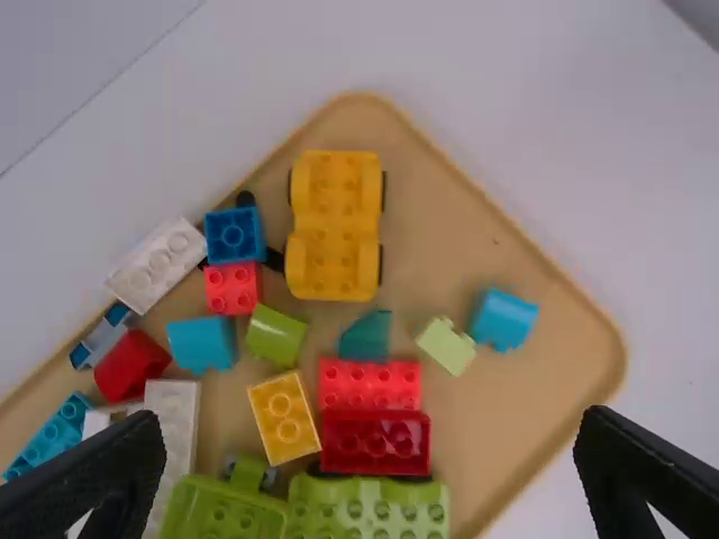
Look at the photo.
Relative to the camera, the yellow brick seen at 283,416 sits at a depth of 0.263 m.
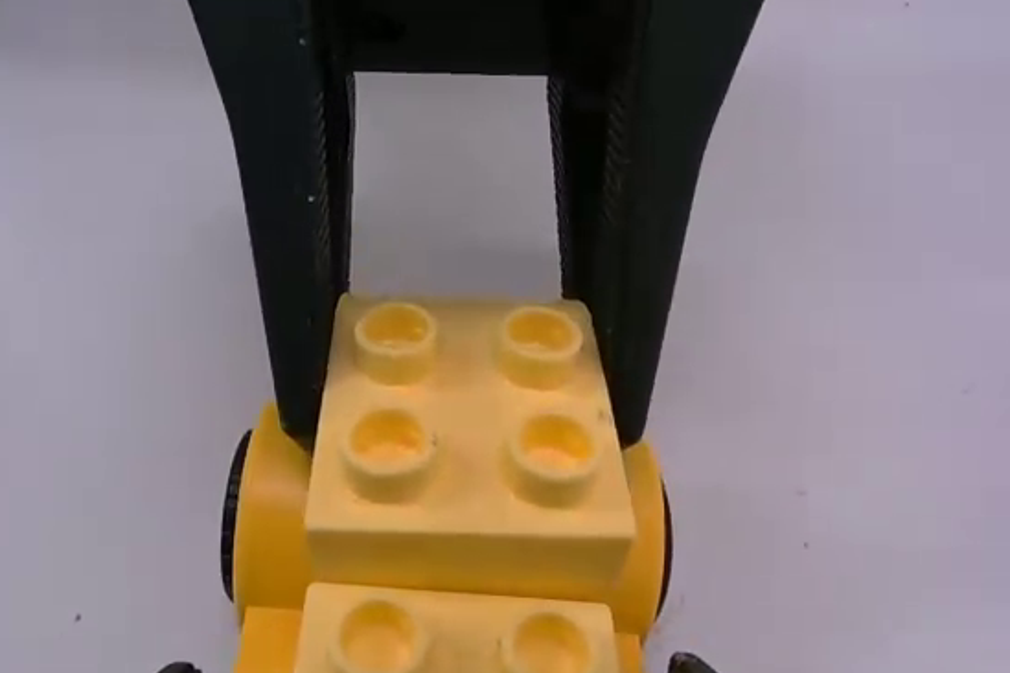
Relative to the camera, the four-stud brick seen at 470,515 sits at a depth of 0.074 m.
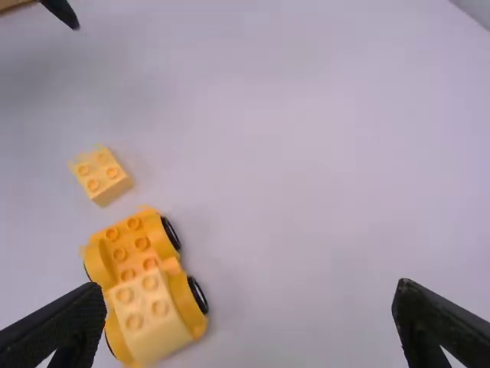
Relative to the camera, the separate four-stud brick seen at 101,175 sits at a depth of 0.230 m.
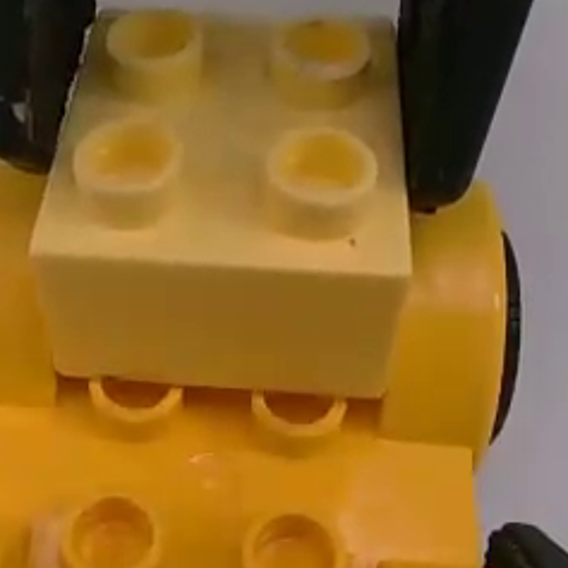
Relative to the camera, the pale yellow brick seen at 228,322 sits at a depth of 0.086 m.
